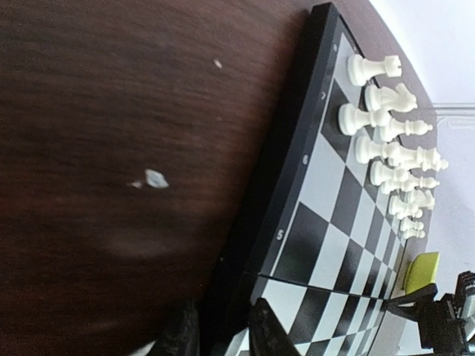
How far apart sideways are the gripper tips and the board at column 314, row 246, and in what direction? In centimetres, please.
4.2 centimetres to the right
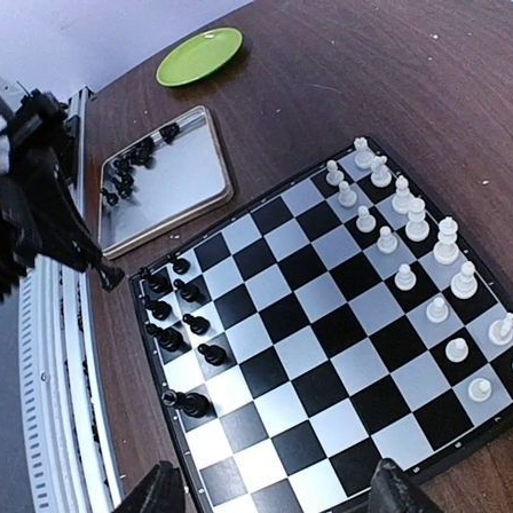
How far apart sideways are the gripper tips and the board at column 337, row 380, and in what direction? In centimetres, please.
4.6 centimetres to the right
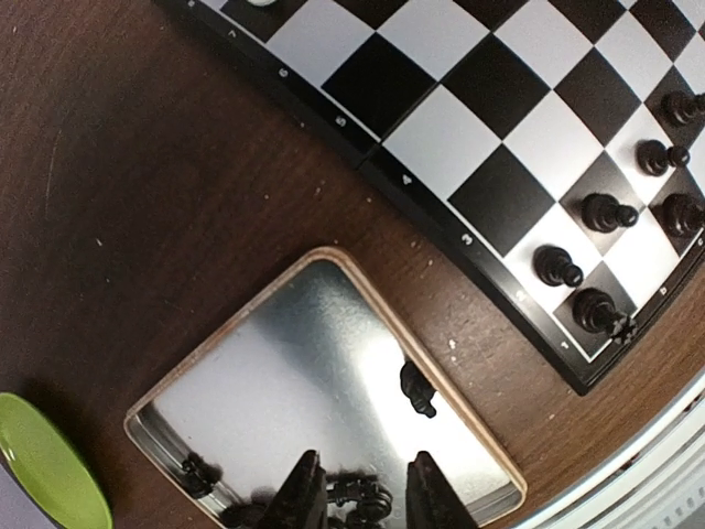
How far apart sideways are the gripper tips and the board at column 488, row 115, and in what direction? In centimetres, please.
4.5 centimetres to the right
